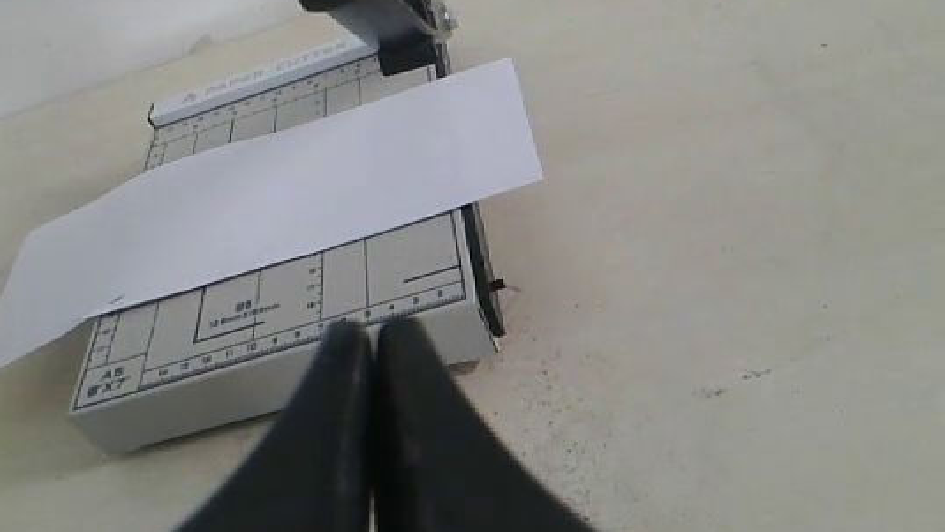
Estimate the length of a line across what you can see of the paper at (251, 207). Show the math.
Actual size ~ 27.9 cm
Opposite edges: (1, 296), (524, 111)
Size in pixels = sqrt((524 - 1)**2 + (296 - 111)**2) = 555 px
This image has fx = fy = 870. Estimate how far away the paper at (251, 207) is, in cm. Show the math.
Distance = focal length * actual size / size in pixels = 870 * 27.9 / 555 = 43.7 cm
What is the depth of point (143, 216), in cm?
45.5
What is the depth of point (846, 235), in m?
0.337
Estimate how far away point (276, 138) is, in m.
0.464
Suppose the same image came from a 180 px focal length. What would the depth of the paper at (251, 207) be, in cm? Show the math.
Distance = focal length * actual size / size in pixels = 180 * 27.9 / 555 = 9.0 cm
